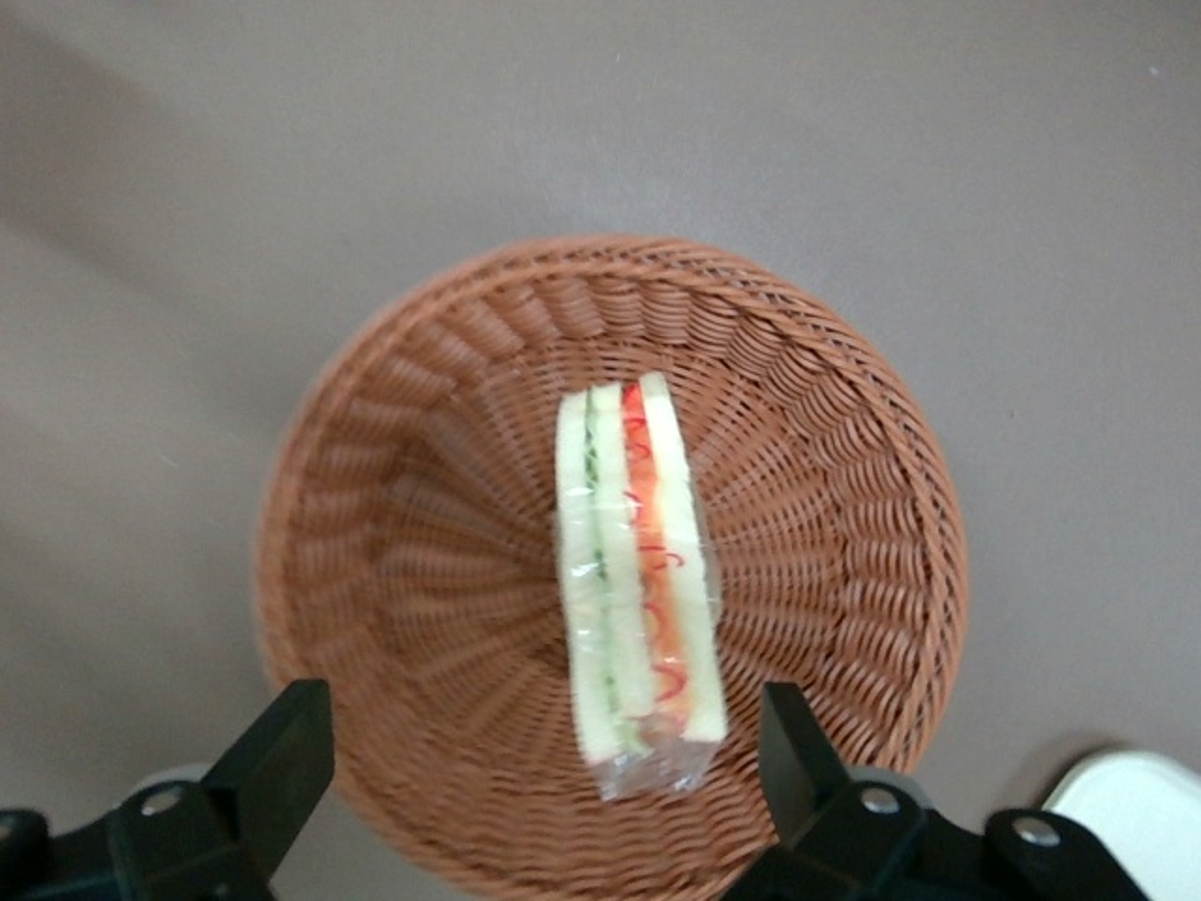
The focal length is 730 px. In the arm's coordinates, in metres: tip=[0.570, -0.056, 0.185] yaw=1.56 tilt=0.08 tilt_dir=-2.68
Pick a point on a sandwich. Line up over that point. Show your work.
Sandwich: pixel (640, 580)
Where the gripper would land: (579, 587)
Error right in the picture ~ 0.022 m
Error up in the picture ~ 0.003 m
Picture right, in the arm's axes = (cos(yaw), sin(yaw)) = (cos(1.56), sin(1.56)) = (0.011, 1.000)
Picture up, in the arm's axes = (-sin(yaw), cos(yaw)) = (-1.000, 0.011)
Move = error right * picture right + error up * picture up = 0.022 * (0.011, 1.000) + 0.003 * (-1.000, 0.011) = (-0.003, 0.022) m
New position = tip + move = (0.570, -0.056) + (-0.003, 0.022) = (0.567, -0.034) m
Distance to move = sqrt((-0.003)**2 + 0.022**2) = 0.022 m
Already lined up (within 0.02 m)? 0.022 >= 0.02, so no
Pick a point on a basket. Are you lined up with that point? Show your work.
Basket: pixel (395, 545)
Where the gripper would land: (579, 587)
Error right in the picture ~ -0.093 m
Error up in the picture ~ -0.003 m
Picture right, in the arm's axes = (cos(yaw), sin(yaw)) = (cos(1.56), sin(1.56)) = (0.011, 1.000)
Picture up, in the arm's axes = (-sin(yaw), cos(yaw)) = (-1.000, 0.011)
Move = error right * picture right + error up * picture up = -0.093 * (0.011, 1.000) + (-0.003) * (-1.000, 0.011) = (0.002, -0.093) m
New position = tip + move = (0.570, -0.056) + (0.002, -0.093) = (0.572, -0.149) m
Distance to move = sqrt(0.002**2 + (-0.093)**2) = 0.093 m
Lined up (within 0.02 m)? 0.093 >= 0.02, so no
